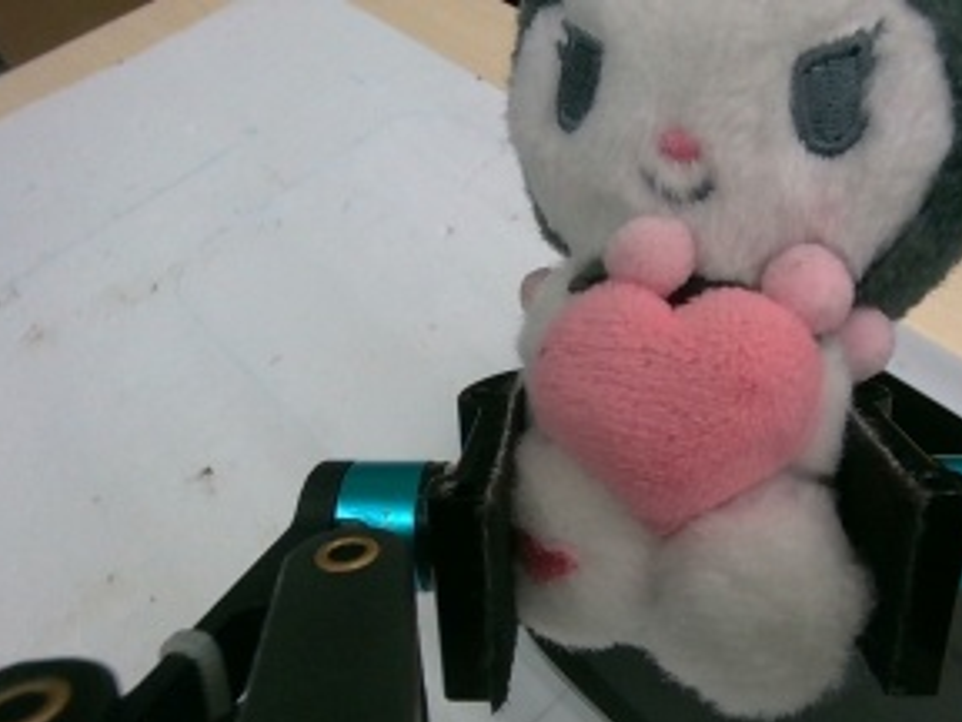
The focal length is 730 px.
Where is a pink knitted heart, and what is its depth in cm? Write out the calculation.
Location: (673, 396)
Edge pixels: (584, 293), (778, 473)
Size in the image = sqrt((778 - 584)^2 + (473 - 293)^2) = 265 px
Real size ≈ 2.8 cm
Depth = focal length * real size / size in the image = 730 * 2.8 / 265 = 7.7 cm
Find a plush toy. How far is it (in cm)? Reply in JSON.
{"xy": [716, 302], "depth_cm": 7.4}
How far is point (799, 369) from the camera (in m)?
0.074
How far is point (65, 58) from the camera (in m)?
0.482
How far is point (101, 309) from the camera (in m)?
0.343
